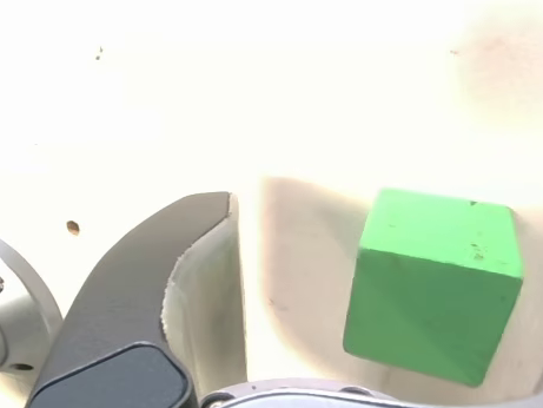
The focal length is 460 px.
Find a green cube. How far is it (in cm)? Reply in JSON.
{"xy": [438, 280], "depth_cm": 11.9}
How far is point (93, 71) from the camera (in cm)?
17.4
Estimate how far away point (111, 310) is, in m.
0.080
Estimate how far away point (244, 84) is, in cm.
15.4
